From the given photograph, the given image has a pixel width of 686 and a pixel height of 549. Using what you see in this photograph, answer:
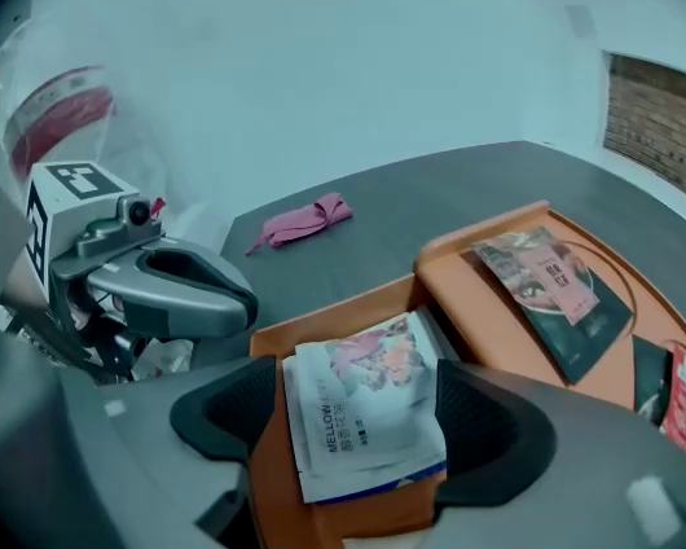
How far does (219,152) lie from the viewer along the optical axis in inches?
15.39

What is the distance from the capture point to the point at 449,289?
101 mm

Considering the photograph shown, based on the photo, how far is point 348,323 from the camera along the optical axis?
0.451 feet

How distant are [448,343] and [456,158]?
22.15 inches

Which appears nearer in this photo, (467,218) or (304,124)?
(467,218)

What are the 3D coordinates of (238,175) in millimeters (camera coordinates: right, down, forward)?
(-270, -249, 440)

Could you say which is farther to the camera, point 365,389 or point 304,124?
point 304,124

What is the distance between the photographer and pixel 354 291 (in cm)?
21.4

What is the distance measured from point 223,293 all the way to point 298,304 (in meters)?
0.110

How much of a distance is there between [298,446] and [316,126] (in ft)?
1.883

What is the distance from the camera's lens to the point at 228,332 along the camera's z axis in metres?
0.115

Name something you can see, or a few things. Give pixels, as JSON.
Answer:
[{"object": "dark packet", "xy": [552, 282]}]

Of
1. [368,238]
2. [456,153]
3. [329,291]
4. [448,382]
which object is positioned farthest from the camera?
[456,153]

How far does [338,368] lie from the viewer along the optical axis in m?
0.124

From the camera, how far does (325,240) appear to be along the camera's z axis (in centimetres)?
30.4

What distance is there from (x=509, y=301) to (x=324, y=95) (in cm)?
54.6

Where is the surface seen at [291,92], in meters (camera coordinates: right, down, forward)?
(-0.127, -0.421, 0.349)

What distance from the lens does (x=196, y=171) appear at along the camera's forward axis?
39.9 cm
